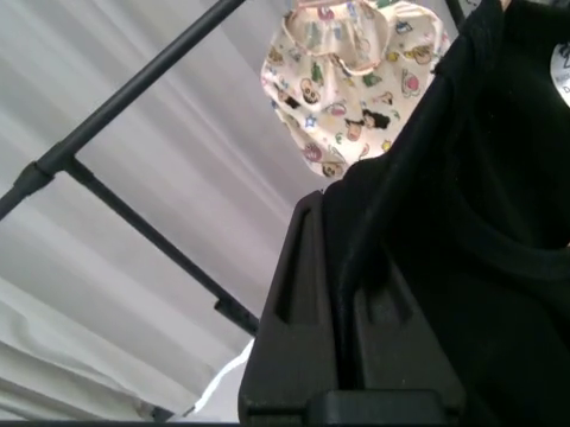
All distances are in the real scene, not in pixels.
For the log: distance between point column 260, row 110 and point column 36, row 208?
80 cm
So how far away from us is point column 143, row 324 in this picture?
149 cm, roughly.
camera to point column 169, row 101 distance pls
127 cm.
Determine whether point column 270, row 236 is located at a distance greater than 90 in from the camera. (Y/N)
N
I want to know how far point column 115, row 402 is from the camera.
Approximately 156 cm.
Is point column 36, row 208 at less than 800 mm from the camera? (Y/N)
N
